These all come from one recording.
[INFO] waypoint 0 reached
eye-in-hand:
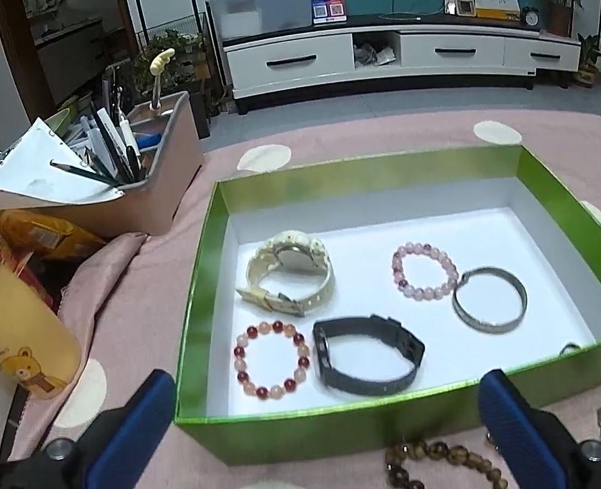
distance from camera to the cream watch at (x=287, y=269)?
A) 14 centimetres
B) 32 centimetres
B
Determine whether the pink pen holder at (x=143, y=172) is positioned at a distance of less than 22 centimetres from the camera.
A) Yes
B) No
B
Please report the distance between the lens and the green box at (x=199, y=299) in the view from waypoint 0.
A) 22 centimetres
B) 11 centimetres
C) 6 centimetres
A
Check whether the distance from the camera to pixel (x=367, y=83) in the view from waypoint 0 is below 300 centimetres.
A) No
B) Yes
B
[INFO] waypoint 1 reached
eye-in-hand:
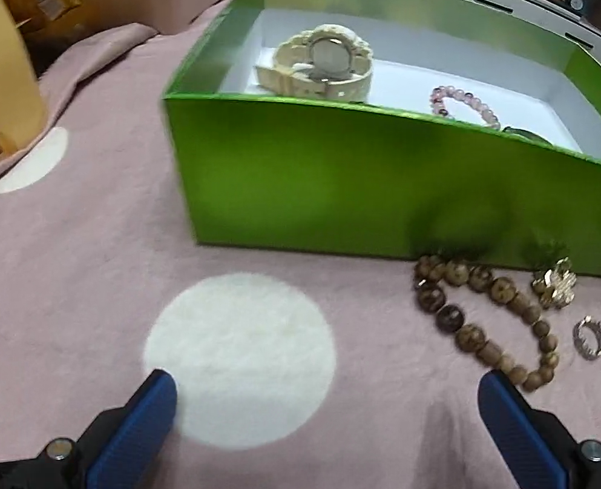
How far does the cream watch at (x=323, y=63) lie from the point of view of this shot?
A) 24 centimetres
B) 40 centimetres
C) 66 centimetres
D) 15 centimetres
A
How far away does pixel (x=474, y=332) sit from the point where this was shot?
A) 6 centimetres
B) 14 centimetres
B
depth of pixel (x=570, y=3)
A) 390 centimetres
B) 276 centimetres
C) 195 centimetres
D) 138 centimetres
D
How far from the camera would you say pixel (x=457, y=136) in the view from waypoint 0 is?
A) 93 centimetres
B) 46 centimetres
B
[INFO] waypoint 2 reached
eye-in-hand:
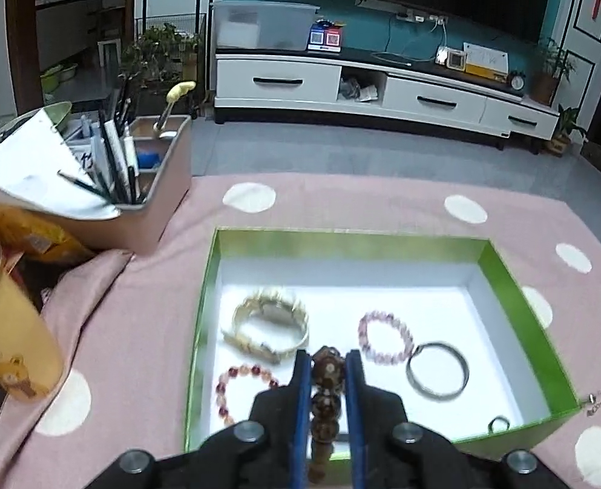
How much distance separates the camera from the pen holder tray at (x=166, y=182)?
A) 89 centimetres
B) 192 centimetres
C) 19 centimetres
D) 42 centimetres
D
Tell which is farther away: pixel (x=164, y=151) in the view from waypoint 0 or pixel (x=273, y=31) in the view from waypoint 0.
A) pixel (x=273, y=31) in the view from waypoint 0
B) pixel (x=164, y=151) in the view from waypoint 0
A
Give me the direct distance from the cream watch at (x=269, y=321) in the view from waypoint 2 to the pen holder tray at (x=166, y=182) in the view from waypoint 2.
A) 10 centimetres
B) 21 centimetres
B
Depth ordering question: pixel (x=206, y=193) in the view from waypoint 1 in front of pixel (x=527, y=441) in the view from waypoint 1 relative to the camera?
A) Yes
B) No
B
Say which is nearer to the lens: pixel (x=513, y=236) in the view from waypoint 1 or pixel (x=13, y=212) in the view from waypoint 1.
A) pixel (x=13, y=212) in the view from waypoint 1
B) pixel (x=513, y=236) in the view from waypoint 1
B
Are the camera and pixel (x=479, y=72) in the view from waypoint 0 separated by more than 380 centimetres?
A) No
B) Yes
A
